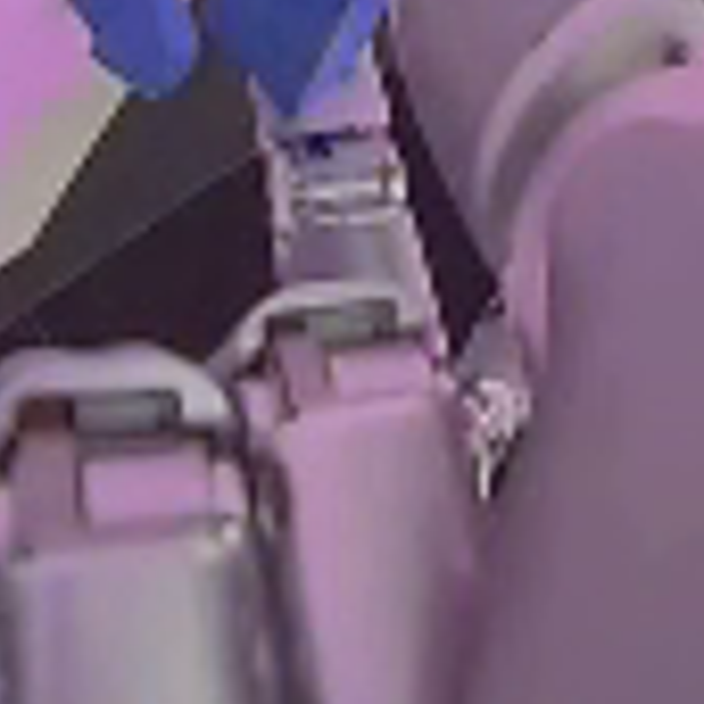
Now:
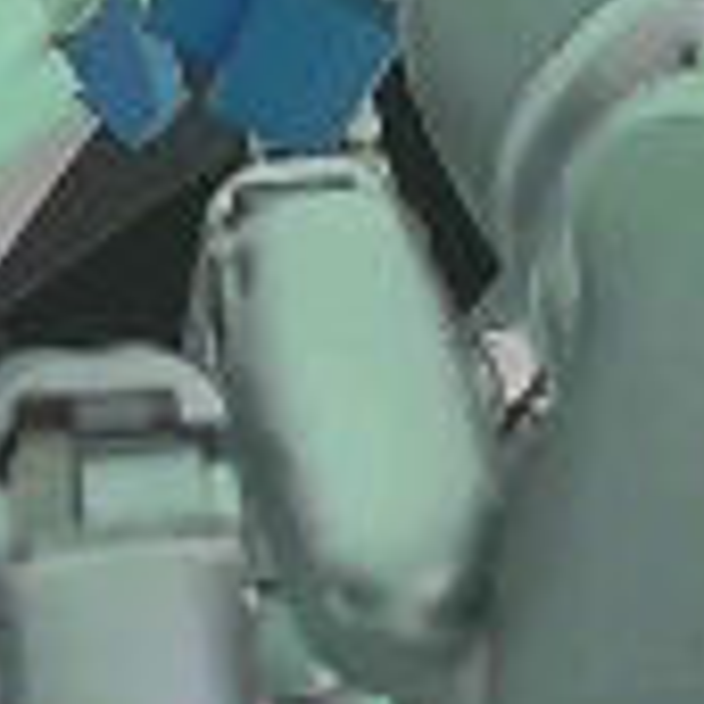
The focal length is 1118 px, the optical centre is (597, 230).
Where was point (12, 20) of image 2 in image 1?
out of view
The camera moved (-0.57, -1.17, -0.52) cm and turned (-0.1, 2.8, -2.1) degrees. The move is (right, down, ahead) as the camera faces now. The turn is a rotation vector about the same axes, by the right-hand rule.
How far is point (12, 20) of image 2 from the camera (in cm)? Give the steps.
Same point in image 1: out of view, so can't triangulate
Estimated depth ≈ 18.5 cm
